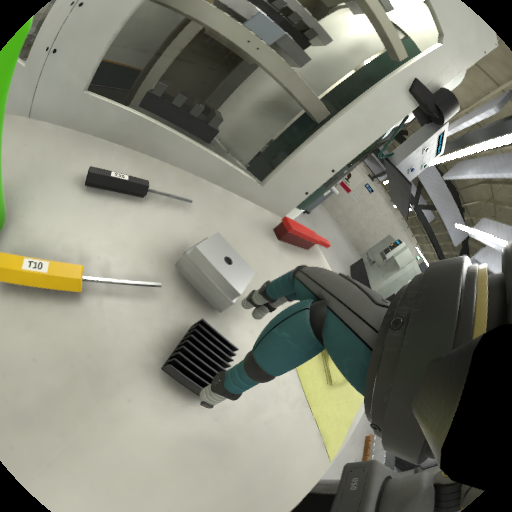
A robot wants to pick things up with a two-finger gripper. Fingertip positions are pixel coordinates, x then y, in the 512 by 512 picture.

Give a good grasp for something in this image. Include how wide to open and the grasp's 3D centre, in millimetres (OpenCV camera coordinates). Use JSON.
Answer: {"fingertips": [[183, 251], [231, 310]], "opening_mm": 90, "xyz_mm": [-57, 29, 224]}

